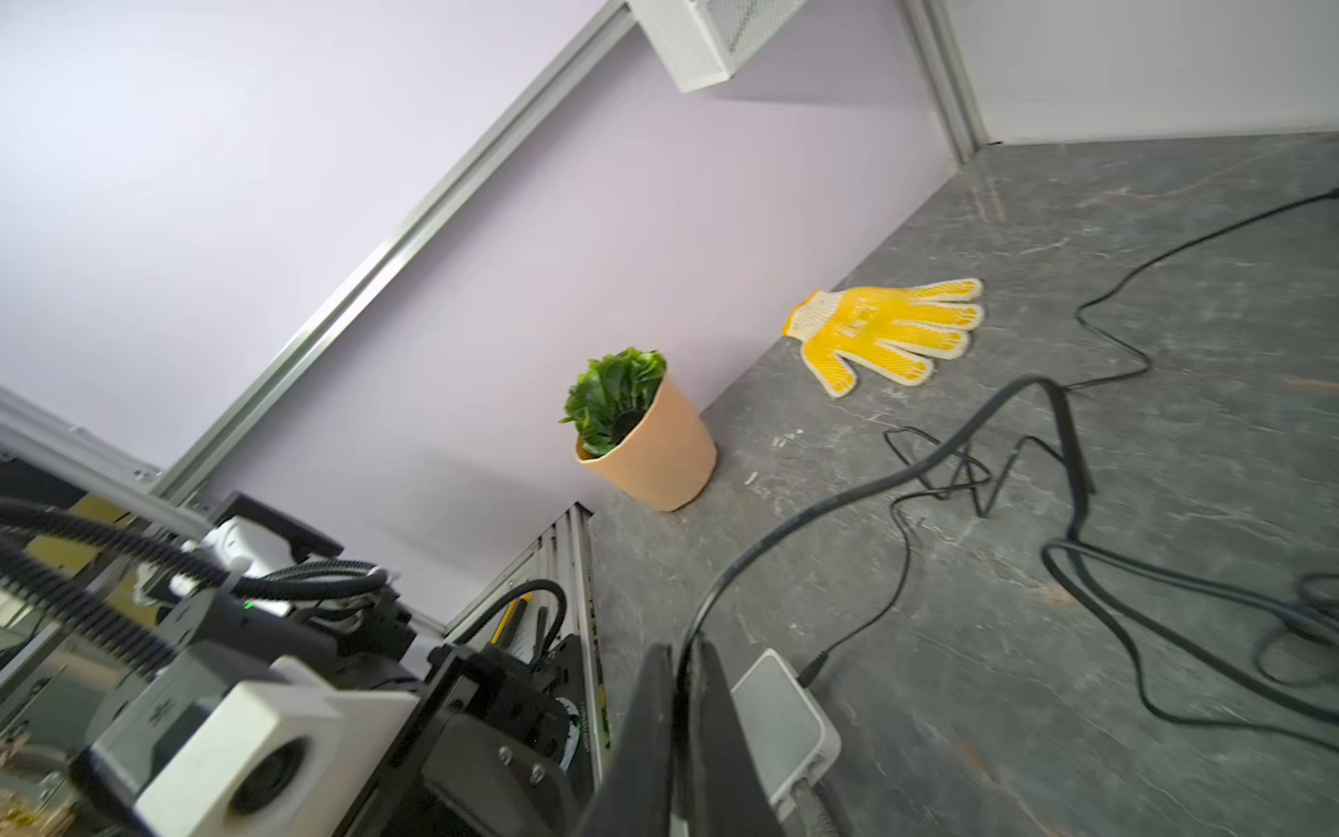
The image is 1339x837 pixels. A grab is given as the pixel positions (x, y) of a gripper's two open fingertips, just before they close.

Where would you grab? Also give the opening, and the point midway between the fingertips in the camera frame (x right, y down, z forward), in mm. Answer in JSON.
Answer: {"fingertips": [[925, 450], [964, 469]], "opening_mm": 35, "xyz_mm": [207, 42, 364]}

